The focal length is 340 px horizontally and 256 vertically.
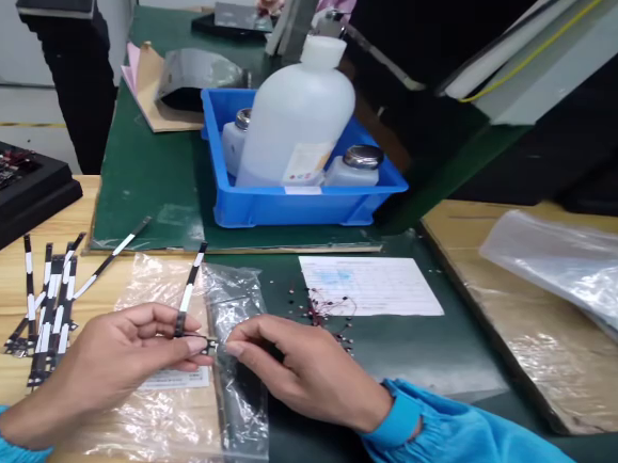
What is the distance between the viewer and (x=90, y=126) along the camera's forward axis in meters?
0.876

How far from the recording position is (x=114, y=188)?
40.9 cm

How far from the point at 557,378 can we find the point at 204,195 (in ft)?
1.497

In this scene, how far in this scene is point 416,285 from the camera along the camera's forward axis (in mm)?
448

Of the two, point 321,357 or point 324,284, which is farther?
point 324,284

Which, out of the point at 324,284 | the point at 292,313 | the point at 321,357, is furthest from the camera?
the point at 324,284

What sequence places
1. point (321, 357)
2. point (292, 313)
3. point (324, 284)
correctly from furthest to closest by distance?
point (324, 284)
point (292, 313)
point (321, 357)

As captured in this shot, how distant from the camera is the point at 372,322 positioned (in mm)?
383

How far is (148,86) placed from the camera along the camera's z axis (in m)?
0.585

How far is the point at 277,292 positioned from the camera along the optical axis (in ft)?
1.212

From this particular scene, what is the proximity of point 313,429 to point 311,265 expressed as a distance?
222mm

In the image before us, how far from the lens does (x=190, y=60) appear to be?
27.46 inches

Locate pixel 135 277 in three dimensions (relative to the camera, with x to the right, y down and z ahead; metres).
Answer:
(-0.182, 0.064, 0.325)

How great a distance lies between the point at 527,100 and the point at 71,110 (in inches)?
39.96

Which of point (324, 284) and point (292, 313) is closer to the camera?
point (292, 313)

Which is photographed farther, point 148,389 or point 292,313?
point 292,313

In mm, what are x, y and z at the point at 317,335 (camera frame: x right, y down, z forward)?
(7, 101, 250)

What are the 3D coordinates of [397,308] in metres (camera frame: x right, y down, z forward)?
(0.095, 0.115, 0.407)

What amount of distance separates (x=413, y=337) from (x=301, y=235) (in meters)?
0.191

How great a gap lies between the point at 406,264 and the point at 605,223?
1.137 feet

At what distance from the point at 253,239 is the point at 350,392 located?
239 millimetres

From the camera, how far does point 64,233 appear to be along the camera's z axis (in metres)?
0.349

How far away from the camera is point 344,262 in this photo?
442mm
